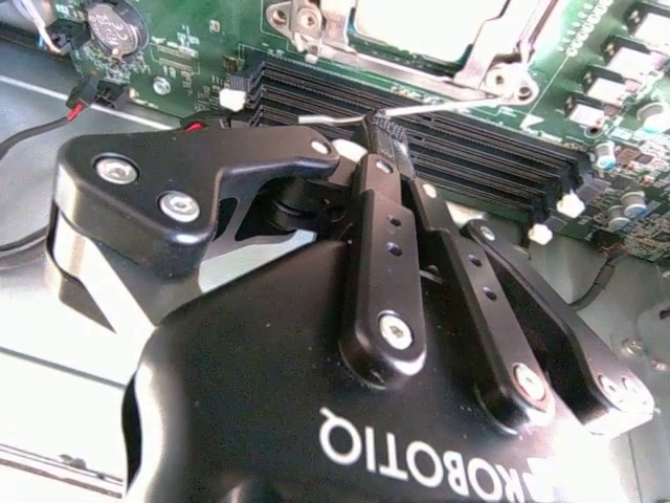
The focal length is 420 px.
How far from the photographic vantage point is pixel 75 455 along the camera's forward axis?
115 millimetres

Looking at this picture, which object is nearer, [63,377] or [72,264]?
[72,264]

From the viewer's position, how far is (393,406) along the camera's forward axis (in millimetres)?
69

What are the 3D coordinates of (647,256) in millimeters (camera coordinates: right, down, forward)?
(154, 4, 201)

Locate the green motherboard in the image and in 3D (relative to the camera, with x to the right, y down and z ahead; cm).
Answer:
[179, 58], at (-6.2, -7.7, 16.7)

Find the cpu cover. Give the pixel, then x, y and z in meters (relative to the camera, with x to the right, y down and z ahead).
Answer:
(491,55), at (0.052, -0.063, 0.135)

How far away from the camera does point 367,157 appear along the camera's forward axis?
131mm

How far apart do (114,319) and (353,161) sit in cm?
8.4

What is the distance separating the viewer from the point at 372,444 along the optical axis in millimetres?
62

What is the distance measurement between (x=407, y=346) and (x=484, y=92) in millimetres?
113

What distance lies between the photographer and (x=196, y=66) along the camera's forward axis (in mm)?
168

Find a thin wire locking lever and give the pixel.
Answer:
[450, 105]

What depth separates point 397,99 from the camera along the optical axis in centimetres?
16.0

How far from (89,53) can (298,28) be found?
9.8cm

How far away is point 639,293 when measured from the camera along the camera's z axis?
0.625 ft

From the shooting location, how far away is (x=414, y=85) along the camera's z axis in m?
0.153

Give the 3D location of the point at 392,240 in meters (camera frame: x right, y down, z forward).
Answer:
(0.014, -0.002, 0.098)

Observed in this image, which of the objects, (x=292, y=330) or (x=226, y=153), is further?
(x=226, y=153)

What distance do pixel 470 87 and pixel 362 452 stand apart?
5.11 inches

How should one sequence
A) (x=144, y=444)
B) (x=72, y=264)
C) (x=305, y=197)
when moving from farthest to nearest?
(x=305, y=197) → (x=72, y=264) → (x=144, y=444)
